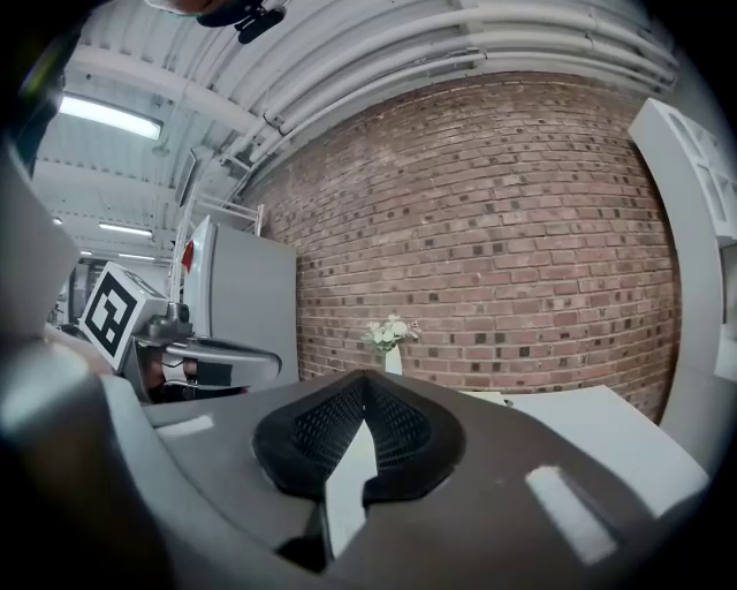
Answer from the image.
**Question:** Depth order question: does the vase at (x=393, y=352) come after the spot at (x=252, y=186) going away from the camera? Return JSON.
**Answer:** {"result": false}

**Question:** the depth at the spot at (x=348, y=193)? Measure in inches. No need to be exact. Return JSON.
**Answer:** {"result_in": 38}

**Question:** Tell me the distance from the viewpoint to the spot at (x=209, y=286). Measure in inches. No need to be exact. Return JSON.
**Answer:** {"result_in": 23}

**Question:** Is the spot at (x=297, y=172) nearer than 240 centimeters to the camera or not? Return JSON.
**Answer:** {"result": true}

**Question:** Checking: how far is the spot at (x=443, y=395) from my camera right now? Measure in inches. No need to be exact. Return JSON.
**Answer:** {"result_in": 3}

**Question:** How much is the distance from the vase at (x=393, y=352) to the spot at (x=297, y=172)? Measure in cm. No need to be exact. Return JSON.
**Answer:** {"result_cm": 151}

